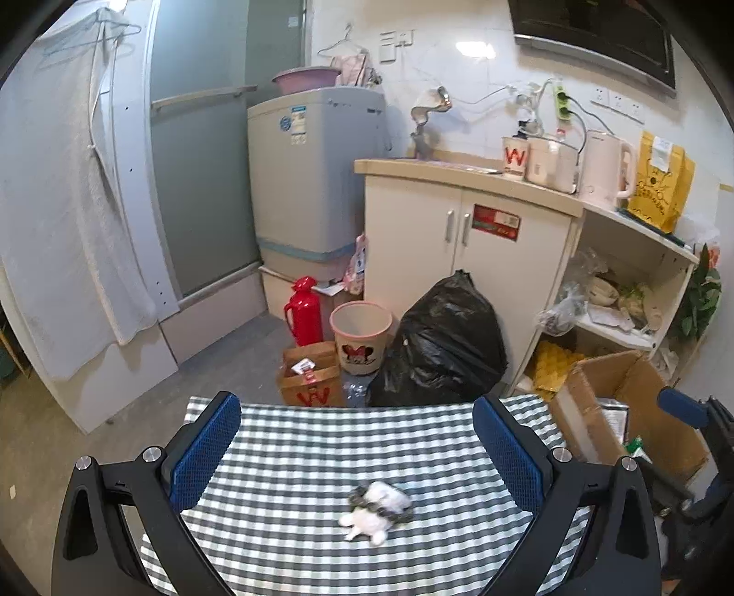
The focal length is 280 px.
pixel (295, 445) camera depth = 0.345 m.
pixel (219, 383)-pixel (556, 221) closer to camera = Pixel (556, 221).
pixel (505, 323) compared to pixel (209, 504), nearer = Pixel (209, 504).
pixel (154, 235) camera depth = 0.880 m.
pixel (451, 274) distance to camera = 0.901 m.
Euclidean distance pixel (154, 235) to pixel (505, 323) = 1.337 m.
